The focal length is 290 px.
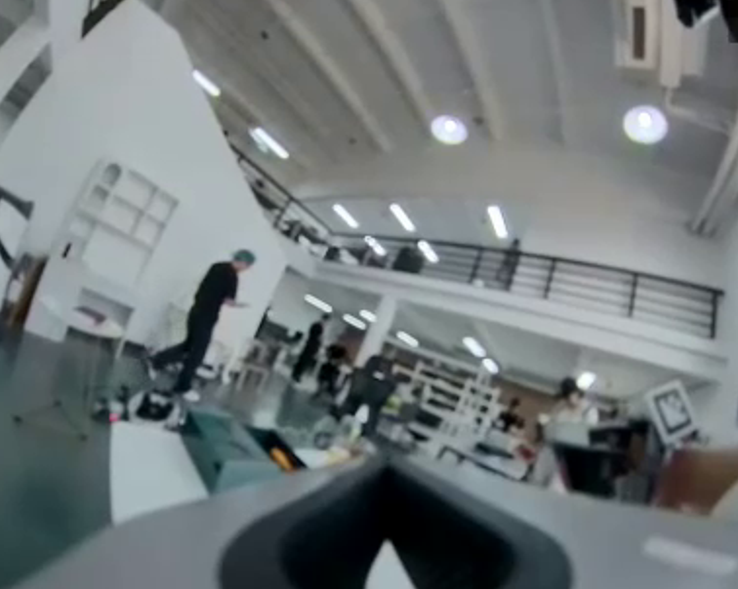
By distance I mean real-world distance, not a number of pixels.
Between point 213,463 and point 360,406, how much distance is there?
8.249 feet

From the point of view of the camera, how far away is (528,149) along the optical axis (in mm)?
4986

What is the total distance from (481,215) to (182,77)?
20.613 feet

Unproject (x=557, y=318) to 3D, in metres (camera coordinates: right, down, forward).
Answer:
(2.454, 0.297, 3.408)

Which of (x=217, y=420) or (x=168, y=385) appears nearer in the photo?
(x=217, y=420)

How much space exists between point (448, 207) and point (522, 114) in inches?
110.25

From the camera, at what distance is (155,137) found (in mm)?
2653

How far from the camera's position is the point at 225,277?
2744mm

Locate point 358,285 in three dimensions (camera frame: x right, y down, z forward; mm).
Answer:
(-210, -173, 5695)

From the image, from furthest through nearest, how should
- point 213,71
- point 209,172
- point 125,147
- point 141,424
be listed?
point 213,71
point 209,172
point 125,147
point 141,424

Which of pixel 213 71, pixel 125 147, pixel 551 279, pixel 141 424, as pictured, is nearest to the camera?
pixel 141 424

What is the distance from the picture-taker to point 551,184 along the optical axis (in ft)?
14.880

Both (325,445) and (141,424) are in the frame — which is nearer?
(141,424)

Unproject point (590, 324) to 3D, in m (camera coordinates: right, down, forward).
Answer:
(2.772, 0.351, 3.123)

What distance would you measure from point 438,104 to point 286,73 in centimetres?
339.6

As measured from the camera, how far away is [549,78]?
371.7 cm

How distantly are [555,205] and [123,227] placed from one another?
6.069 m

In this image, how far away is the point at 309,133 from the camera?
24.418 feet

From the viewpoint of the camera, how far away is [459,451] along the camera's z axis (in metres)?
1.796

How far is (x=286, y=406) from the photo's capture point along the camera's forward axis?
150.30 inches

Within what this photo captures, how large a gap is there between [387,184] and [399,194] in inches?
19.83

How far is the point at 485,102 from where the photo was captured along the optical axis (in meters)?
4.504

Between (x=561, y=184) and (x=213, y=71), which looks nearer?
(x=561, y=184)
